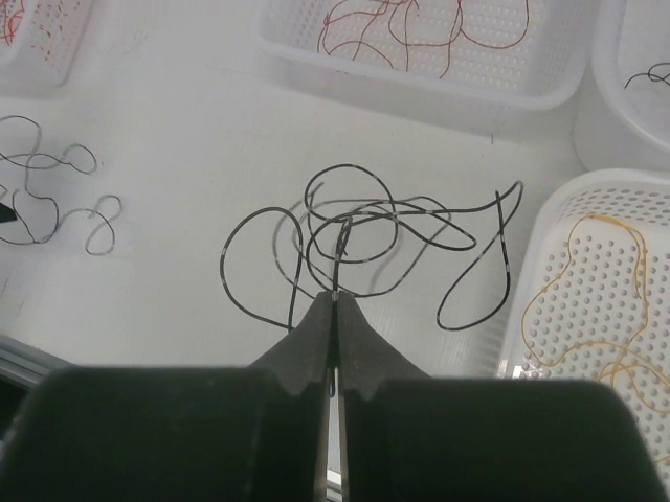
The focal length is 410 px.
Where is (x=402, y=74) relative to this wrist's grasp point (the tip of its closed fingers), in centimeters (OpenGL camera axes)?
(6.8, 19.5, -25.1)

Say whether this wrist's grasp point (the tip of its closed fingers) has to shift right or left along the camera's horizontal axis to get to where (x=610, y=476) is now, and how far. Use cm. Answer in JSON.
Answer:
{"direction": "right", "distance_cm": 2.1}

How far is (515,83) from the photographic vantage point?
1.580 feet

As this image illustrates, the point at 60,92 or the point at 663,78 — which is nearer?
the point at 663,78

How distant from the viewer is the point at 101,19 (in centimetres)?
63.6

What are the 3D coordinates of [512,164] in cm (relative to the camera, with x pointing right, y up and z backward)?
(20.7, 10.4, -47.0)

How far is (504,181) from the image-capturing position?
0.469m

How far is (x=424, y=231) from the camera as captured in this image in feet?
1.554

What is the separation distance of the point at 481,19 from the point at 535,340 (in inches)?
15.49

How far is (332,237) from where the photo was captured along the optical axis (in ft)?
1.624

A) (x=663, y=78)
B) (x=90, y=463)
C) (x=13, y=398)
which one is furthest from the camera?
(x=13, y=398)

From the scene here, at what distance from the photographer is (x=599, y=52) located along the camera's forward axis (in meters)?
0.330

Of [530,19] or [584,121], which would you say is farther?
[530,19]

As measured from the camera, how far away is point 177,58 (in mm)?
595

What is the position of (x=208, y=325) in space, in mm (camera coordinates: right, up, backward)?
(-159, -91, -508)

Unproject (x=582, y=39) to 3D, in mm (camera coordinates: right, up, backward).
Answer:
(226, 196, -366)

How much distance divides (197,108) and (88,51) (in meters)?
0.227

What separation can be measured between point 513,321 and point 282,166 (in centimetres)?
33.4

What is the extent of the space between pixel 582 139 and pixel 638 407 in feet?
0.896

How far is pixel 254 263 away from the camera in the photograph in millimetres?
510

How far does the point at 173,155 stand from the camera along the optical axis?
1.858 ft

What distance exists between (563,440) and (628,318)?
47.3 centimetres

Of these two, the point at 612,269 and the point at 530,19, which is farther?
the point at 530,19

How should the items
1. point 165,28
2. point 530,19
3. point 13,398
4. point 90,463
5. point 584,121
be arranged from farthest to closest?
point 165,28
point 13,398
point 530,19
point 584,121
point 90,463

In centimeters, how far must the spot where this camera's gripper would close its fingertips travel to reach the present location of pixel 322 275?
33.9

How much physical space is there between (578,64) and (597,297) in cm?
23.0

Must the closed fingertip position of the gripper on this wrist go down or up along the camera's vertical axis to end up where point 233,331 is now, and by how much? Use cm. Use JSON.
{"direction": "down", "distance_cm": 7.8}
